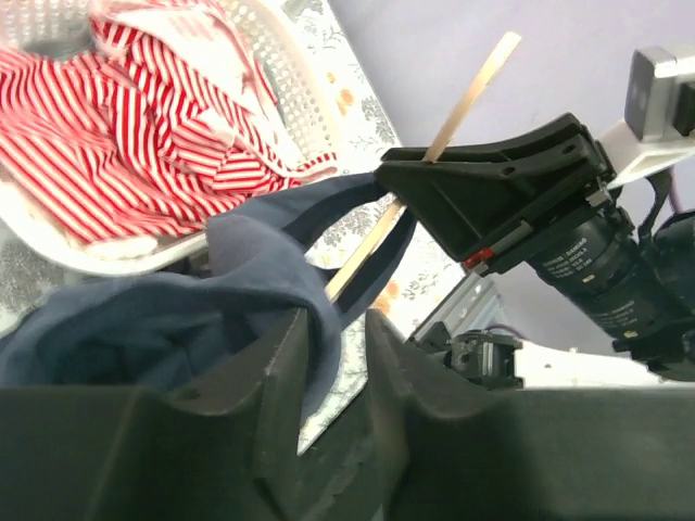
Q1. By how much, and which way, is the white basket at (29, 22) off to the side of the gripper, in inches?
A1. Left by 9.7 inches

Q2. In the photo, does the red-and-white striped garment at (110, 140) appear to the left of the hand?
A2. Yep

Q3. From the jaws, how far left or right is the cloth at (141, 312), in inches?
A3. Left by 3.1 inches

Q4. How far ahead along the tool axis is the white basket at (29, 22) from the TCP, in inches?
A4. Around 11.0 inches

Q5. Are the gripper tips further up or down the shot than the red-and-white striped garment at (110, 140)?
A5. Down

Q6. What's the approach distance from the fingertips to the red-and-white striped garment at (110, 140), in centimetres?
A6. Around 23.1 centimetres

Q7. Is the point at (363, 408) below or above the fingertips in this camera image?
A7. Below

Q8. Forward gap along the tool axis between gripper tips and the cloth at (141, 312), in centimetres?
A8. Around 1.3 centimetres

